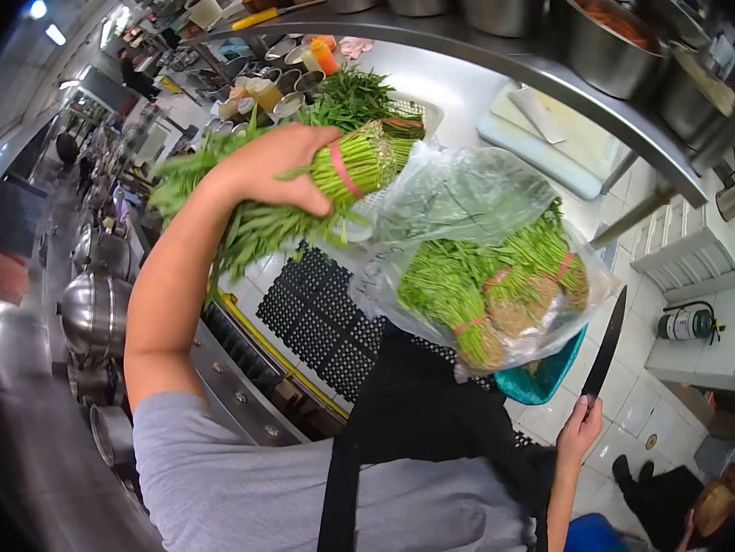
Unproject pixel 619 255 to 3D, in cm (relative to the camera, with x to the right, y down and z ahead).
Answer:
(149.6, -11.5, 117.0)

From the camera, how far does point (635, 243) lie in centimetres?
111.2

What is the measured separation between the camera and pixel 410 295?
1.848ft

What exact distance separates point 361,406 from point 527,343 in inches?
14.91

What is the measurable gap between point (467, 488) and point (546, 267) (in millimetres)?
482

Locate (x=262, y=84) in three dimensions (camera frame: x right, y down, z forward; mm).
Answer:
(-378, -673, 782)

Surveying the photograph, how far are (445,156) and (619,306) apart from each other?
0.429 m

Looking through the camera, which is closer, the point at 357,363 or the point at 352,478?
the point at 352,478

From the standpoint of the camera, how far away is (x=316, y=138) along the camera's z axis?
28.1 centimetres

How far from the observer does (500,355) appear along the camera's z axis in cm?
49.5

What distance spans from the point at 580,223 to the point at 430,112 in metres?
0.484

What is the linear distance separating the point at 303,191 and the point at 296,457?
0.267m

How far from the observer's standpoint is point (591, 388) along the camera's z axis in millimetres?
355

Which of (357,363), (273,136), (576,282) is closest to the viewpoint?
(273,136)

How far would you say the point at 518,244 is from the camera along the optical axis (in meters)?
0.553

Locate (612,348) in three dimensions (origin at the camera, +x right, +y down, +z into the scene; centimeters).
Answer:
(37.8, 11.4, 30.3)

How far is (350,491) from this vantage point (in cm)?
18.6

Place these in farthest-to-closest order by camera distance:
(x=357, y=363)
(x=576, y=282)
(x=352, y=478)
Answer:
(x=357, y=363), (x=576, y=282), (x=352, y=478)

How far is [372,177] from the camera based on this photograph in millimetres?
300

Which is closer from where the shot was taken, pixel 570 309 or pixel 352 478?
pixel 352 478

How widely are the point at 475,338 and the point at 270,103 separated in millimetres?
982

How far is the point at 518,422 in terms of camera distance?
1.209m
